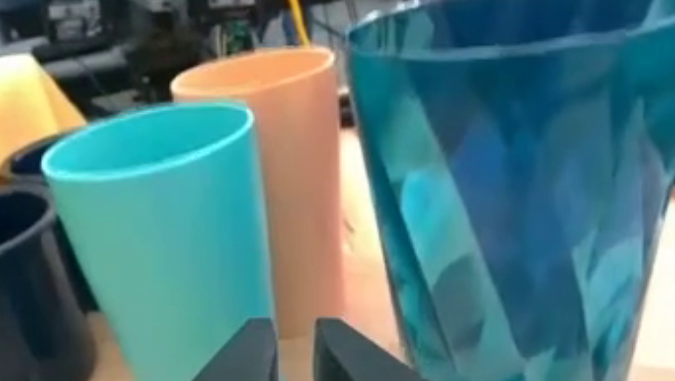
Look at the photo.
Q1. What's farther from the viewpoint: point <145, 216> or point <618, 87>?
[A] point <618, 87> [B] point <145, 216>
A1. B

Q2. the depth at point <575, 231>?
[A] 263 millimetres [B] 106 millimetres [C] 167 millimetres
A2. C

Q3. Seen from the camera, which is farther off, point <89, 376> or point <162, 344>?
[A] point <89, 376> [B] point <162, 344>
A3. A

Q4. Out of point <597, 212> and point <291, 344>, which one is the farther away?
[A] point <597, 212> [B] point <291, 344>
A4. B

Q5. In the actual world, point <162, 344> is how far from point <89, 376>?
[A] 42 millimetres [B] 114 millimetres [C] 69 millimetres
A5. B

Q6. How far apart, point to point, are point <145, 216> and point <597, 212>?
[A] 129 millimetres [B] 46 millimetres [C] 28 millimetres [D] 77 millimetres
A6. A

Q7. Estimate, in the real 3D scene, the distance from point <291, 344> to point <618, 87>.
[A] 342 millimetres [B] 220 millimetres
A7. B

